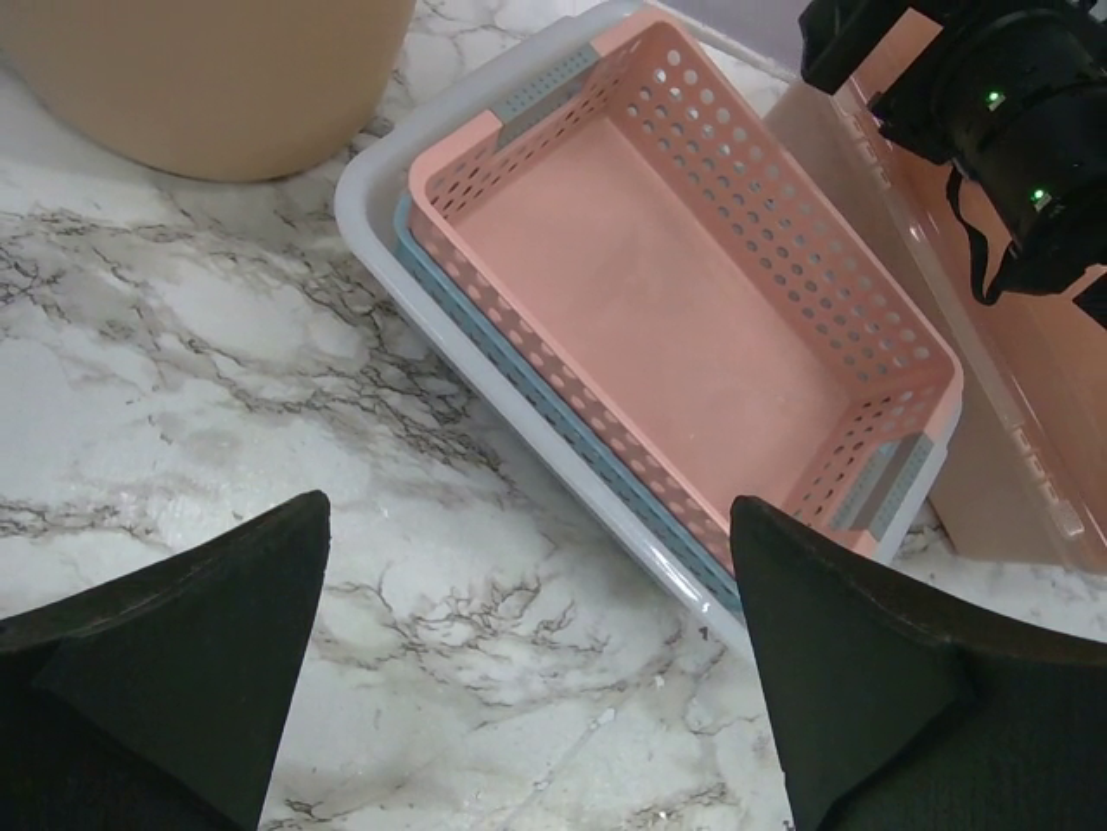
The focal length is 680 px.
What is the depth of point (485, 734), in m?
0.380
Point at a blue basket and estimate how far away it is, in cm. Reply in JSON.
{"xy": [417, 260], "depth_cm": 32.8}
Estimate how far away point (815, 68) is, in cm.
34.3
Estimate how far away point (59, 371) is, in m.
0.341
